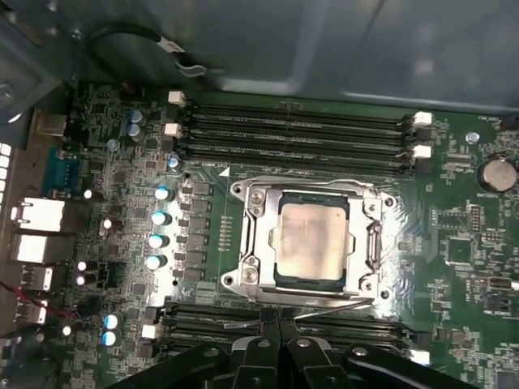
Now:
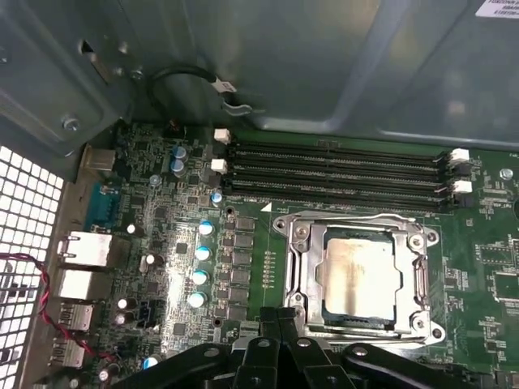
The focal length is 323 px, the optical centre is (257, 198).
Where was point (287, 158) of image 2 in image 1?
[246, 121]
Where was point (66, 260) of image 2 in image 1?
[21, 226]
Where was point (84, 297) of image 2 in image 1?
[41, 260]
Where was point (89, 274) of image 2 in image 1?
[44, 239]
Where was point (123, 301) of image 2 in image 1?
[82, 264]
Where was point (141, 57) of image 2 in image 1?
[74, 15]
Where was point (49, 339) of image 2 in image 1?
[10, 300]
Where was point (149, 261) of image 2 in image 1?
[106, 225]
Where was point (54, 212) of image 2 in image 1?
[4, 179]
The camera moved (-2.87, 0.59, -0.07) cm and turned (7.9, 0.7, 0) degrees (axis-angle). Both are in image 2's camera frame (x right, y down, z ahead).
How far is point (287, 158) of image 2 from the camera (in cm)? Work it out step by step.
Match in image 1: (246, 121)
Lens distortion: small
Corrected for the turn = (246, 121) rotated by (-7.9, -0.7, 0) degrees = (242, 167)
Parallax in x = 242 - 287 = -45 px
Pixels from centre = 242 - 257 = -15 px
Depth = (focal length * move right - pixels from centre * move ahead) / parallax = (323 * (-2.87) - (-15) * (-0.07)) / (-45) = (-927.01 - 1.05) / (-45) = -928.06 / (-45) = 20.6 cm
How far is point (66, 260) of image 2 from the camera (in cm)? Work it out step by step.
Match in image 1: (21, 226)
Lens distortion: small
Corrected for the turn = (21, 226) rotated by (-7.9, -0.7, 0) degrees = (10, 272)
Parallax in x = 10 - 66 = -56 px
Pixels from centre = 10 - 257 = -247 px
Depth = (focal length * move right - pixels from centre * move ahead) / parallax = (323 * (-2.87) - (-247) * (-0.07)) / (-56) = (-927.01 - 17.29) / (-56) = -944.3 / (-56) = 16.9 cm
